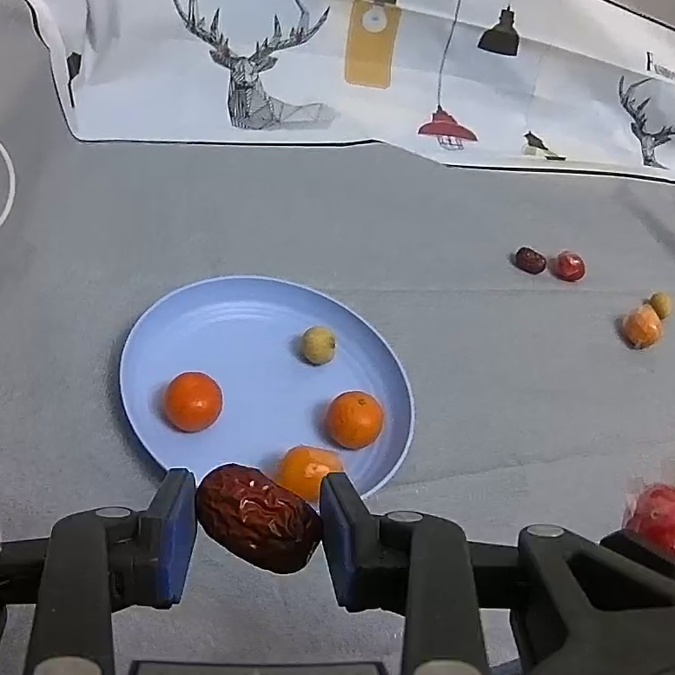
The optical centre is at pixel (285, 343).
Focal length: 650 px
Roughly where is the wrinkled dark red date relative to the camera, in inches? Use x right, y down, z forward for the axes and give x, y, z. (-0.1, 1.6, 5.3)
